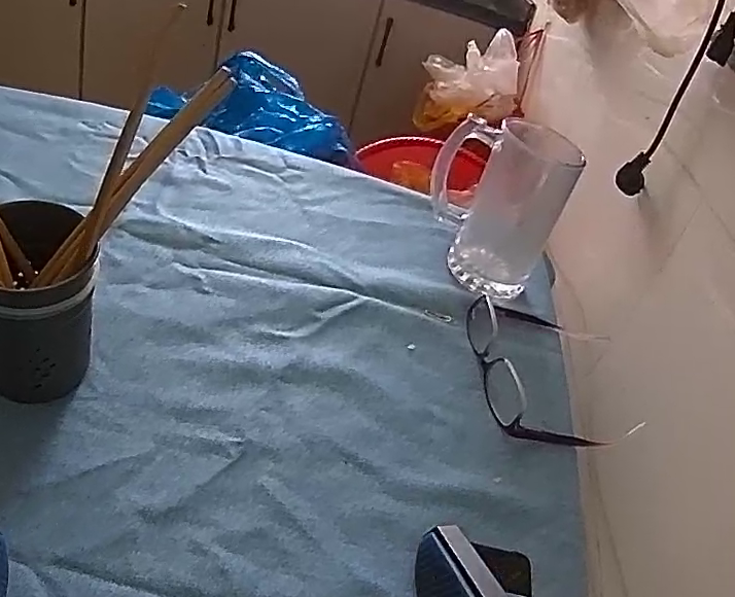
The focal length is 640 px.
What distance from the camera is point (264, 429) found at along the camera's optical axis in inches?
15.34

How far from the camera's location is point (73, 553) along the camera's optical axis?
284mm

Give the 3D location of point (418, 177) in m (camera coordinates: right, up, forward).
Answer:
(0.090, 0.201, 1.047)

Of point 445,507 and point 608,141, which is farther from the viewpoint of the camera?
point 608,141

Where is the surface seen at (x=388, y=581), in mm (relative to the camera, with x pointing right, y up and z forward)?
(18, -159, 338)

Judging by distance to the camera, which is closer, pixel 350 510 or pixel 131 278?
pixel 350 510

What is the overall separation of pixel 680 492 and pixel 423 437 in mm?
265

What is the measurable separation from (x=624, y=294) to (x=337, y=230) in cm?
36.3

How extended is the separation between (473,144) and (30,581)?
1.232m

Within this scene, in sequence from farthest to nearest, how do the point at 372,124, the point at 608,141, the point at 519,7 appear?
the point at 372,124 → the point at 519,7 → the point at 608,141

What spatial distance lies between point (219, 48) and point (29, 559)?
56.28 inches

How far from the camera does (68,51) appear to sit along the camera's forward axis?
1470 mm

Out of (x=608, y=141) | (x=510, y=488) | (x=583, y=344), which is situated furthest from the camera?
(x=608, y=141)

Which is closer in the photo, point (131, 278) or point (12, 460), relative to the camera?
point (12, 460)

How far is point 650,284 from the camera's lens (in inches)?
26.02

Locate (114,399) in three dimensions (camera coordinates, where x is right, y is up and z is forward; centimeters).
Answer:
(-15.6, -6.3, 36.7)

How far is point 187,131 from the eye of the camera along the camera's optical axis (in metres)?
0.299

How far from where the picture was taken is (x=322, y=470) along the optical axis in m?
0.381

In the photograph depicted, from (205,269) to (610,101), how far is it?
677mm

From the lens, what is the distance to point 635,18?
0.617m

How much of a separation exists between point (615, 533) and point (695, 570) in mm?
140

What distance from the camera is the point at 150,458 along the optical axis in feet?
1.133

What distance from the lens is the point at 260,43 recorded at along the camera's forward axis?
1.455 m
